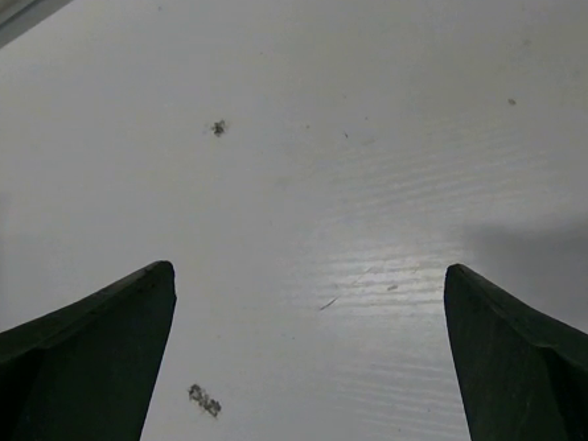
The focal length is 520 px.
Where along the depth axis is the point at column 452, row 313, counting from the camera? Answer in a sentence. Along the camera's viewing axis, the point at column 452, row 313 is 13.8 centimetres out.
Which is farther out, the point at column 87, row 20 or the point at column 218, row 264? Answer in a sentence. Between the point at column 87, row 20 and the point at column 218, row 264, the object deeper in the scene is the point at column 87, row 20.
Could you tell me how far apart the point at column 87, row 20 and the point at column 315, row 66 really are? Answer in a sentence. A string stretched from the point at column 87, row 20 to the point at column 315, row 66 would measure 24.3 centimetres.
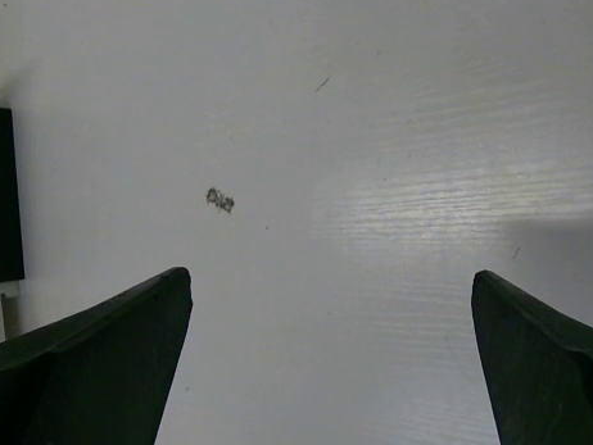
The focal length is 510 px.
Where along the depth axis is the point at column 158, row 135, counting from the camera? Answer in a sentence. Along the camera's viewing axis, the point at column 158, row 135 is 39.8 centimetres out.
Which is farther out, the point at column 37, row 132 or the point at column 221, row 314? Answer in a sentence. Between the point at column 37, row 132 and the point at column 221, row 314, the object deeper in the scene is the point at column 37, row 132.
Could you tell me how far apart the point at column 221, row 314 and the point at column 371, row 78 really are? Answer in a sentence. A string stretched from the point at column 221, row 314 to the point at column 371, row 78 would measure 19.5 centimetres.
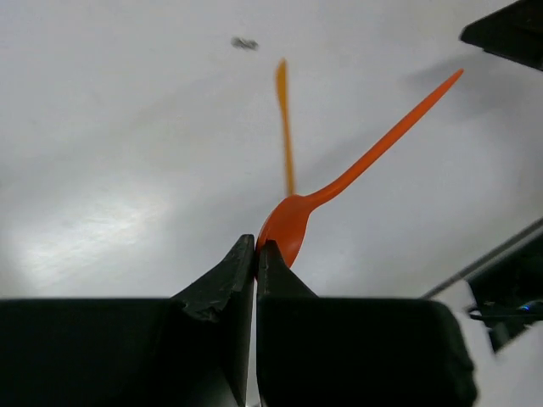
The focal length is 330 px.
Where along the depth axis is the point at column 12, row 326, counting from the camera? Answer in a sentence. Along the camera's viewing axis, the point at column 12, row 326 is 3.2 centimetres out.
Could you tell me how far apart the point at column 193, row 240 and the point at column 478, row 345 really are? Answer in a sentence. A string stretched from the point at column 193, row 240 to the point at column 478, row 345 would measure 41.9 centimetres.
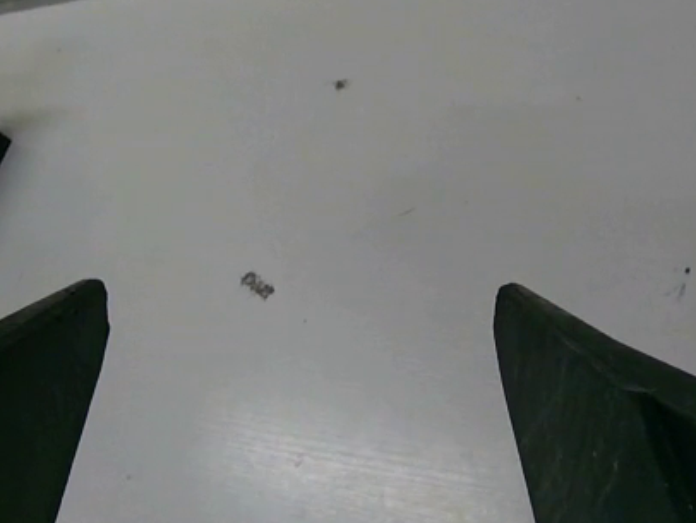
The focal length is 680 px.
Where along the depth axis is the point at column 467, row 282, counting from the camera? Answer in a sentence. Along the camera's viewing axis, the point at column 467, row 282 is 41.0 centimetres out.
Could you tell me how far apart the point at column 534, row 6 and the point at column 516, row 239 really are? Answer in a sentence. A string stretched from the point at column 534, row 6 to the point at column 516, row 239 would measure 18.1 centimetres.
